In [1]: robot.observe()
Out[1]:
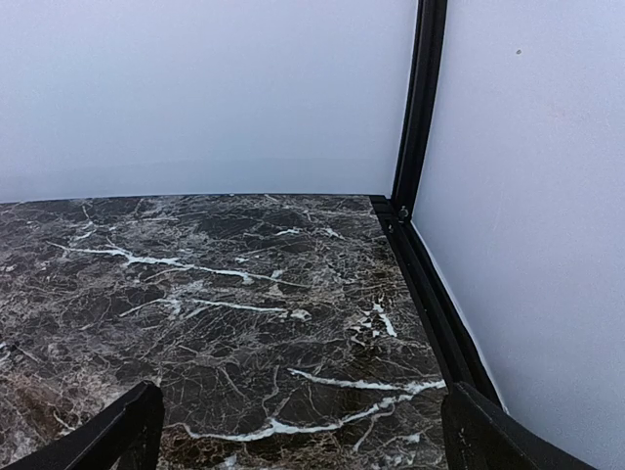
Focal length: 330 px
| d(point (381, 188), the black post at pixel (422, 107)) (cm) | 14 |
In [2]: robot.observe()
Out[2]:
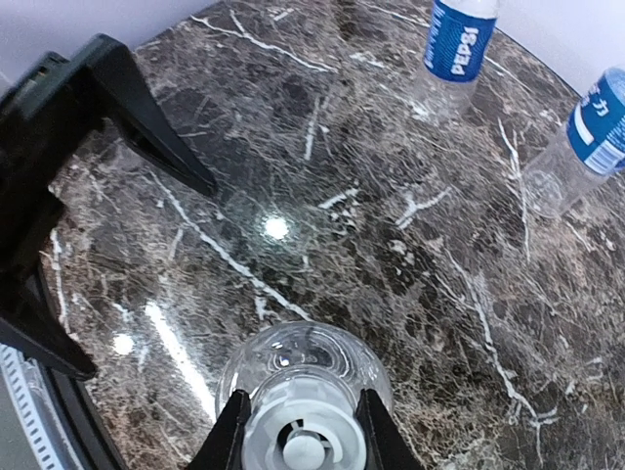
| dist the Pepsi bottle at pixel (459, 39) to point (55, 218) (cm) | 31 |
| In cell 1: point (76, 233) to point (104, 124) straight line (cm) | 17 |
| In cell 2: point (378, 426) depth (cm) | 7 |
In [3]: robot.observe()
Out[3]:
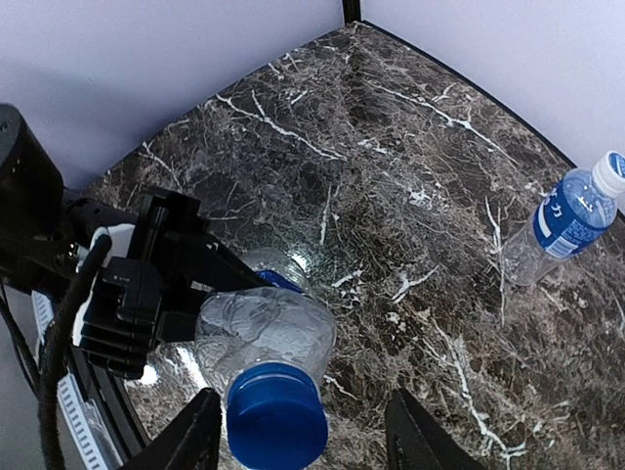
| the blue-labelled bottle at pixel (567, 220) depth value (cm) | 22 |
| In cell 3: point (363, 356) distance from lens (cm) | 35 |
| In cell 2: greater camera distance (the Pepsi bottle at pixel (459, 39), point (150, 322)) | point (150, 322) |
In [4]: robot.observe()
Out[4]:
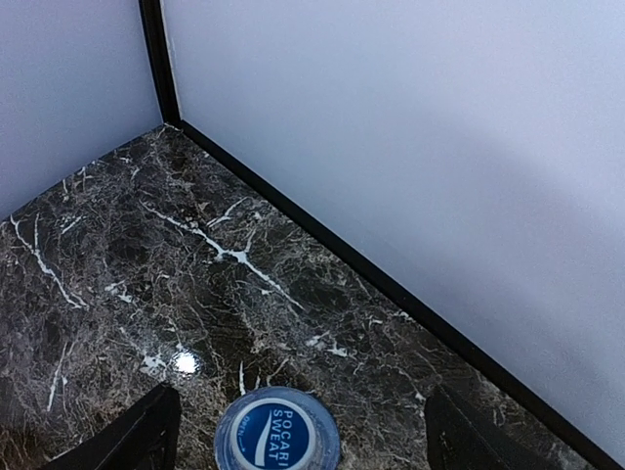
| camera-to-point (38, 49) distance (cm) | 36 |
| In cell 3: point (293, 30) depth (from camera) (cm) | 61 |
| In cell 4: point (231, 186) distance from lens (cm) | 47 |
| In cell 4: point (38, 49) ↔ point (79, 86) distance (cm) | 11 |
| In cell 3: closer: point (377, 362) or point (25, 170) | point (25, 170) |
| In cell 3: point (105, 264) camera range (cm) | 11 |
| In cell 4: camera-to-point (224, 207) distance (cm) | 45 |
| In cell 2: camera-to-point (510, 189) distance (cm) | 30 |
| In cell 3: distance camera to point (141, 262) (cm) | 12 |
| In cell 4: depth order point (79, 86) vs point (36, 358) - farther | point (79, 86) |
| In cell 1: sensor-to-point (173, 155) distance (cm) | 45 |
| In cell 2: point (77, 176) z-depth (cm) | 36 |
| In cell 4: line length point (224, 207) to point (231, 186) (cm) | 4 |
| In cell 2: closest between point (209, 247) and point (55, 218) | point (55, 218) |
